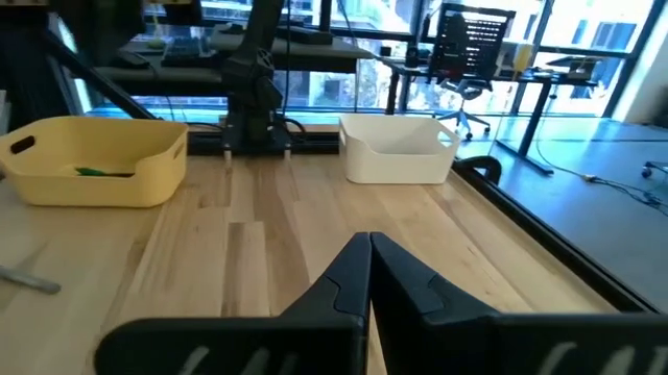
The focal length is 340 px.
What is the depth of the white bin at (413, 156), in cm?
56.6
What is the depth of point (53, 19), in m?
0.348
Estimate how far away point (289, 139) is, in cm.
64.1
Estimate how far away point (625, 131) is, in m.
4.268
